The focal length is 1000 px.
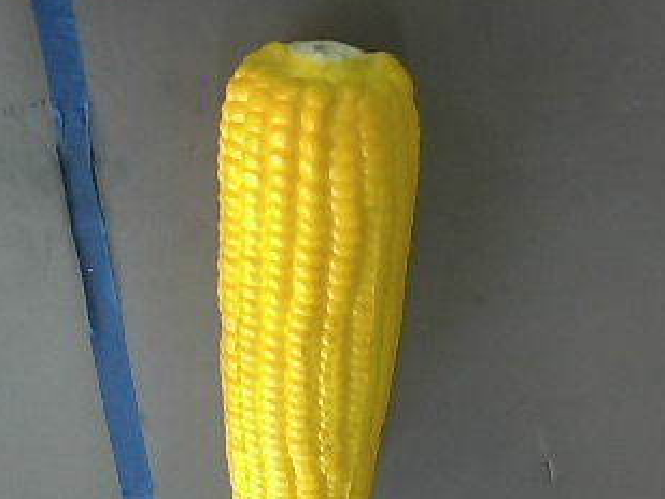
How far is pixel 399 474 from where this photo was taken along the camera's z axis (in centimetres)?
34.3

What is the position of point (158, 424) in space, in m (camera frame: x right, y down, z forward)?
(-0.055, 0.055, 0.315)

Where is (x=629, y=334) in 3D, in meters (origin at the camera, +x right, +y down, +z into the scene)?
(0.096, 0.027, 0.336)

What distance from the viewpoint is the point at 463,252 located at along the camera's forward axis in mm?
309

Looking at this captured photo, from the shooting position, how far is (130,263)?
287mm

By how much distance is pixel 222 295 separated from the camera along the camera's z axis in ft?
0.877

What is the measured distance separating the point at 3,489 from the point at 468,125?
0.183 meters

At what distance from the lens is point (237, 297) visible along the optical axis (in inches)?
10.28

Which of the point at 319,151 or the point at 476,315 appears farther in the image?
the point at 476,315

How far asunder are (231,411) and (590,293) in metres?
0.122

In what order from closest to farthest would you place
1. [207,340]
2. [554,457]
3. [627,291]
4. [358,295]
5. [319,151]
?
[319,151], [358,295], [207,340], [627,291], [554,457]

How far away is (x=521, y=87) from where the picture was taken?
0.944ft

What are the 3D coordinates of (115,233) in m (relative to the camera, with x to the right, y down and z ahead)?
(-0.062, -0.005, 0.282)

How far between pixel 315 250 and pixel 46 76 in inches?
3.37

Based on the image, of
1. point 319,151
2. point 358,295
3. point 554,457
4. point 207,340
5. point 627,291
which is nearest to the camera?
point 319,151

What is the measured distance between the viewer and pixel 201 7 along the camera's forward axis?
0.846 feet

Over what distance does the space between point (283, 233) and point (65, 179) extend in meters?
0.069

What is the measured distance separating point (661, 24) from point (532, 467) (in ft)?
0.507

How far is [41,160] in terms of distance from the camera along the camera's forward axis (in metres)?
0.267

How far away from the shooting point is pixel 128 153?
0.272 m

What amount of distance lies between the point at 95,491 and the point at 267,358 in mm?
96

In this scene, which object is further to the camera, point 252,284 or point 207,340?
point 207,340
